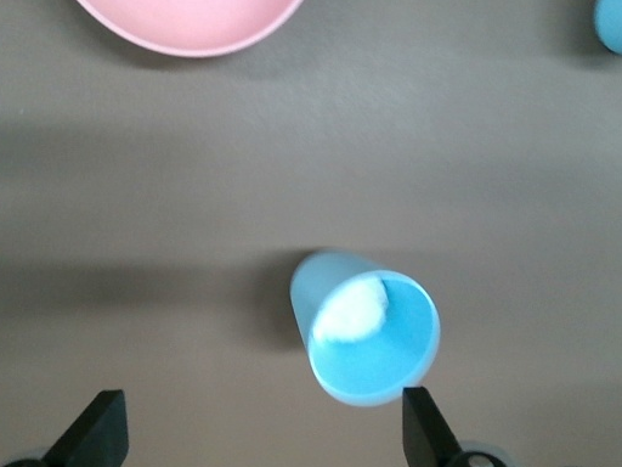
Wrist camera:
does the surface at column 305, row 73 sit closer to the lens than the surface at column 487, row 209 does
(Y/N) Y
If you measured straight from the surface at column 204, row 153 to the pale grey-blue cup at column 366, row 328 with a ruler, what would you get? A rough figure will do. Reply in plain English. Taking depth into account, the surface at column 204, row 153 and the pale grey-blue cup at column 366, row 328 are 16 centimeters apart.
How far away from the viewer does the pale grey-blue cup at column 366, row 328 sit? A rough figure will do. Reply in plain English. The scene depth at the pale grey-blue cup at column 366, row 328 is 32 centimeters.
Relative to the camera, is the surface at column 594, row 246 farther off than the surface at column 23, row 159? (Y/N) Y
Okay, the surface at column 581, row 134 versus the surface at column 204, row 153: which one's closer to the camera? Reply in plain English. Checking the surface at column 581, row 134 against the surface at column 204, row 153, the one with less depth is the surface at column 204, row 153.
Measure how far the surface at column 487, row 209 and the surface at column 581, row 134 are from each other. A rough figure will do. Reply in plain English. The actual distance between the surface at column 487, row 209 and the surface at column 581, row 134 is close to 9 centimeters.
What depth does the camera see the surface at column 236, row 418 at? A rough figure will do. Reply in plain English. The surface at column 236, row 418 is at a depth of 34 centimeters.
